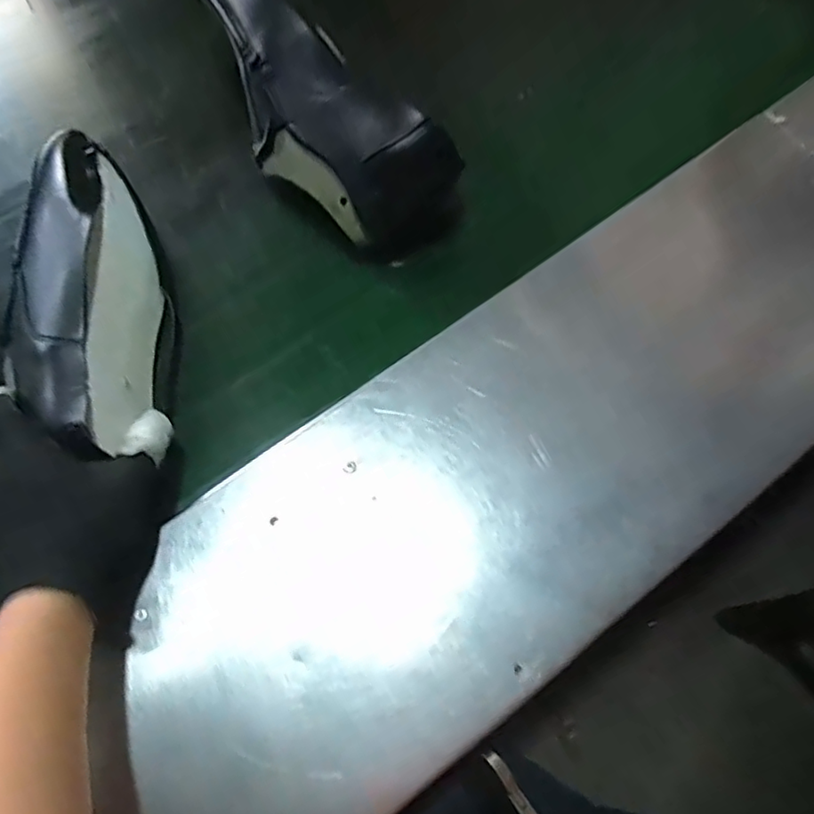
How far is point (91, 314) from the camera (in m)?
0.388
